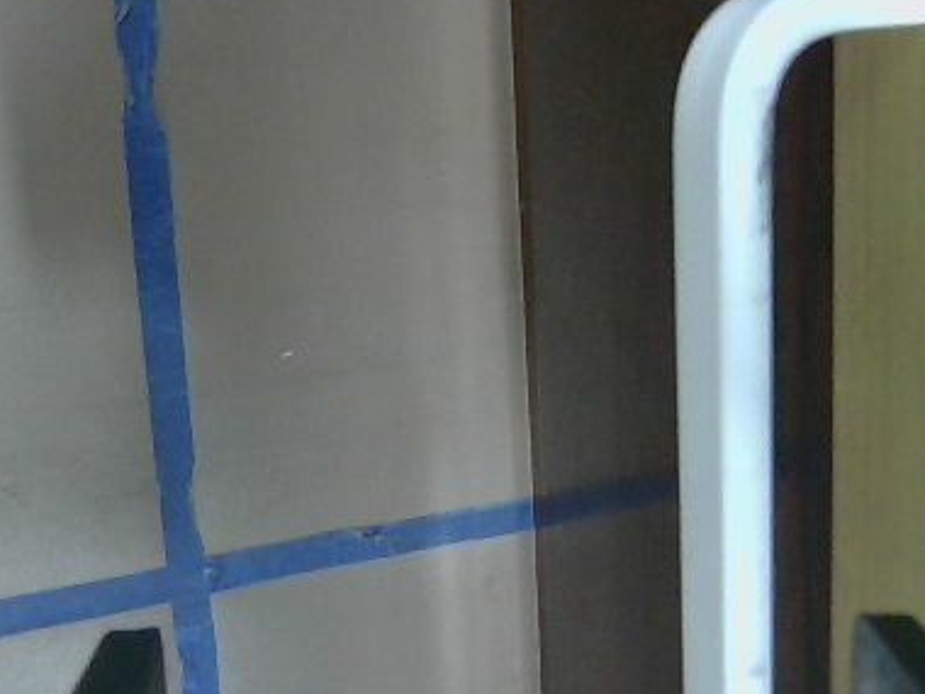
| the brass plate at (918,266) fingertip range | 7.9 cm |
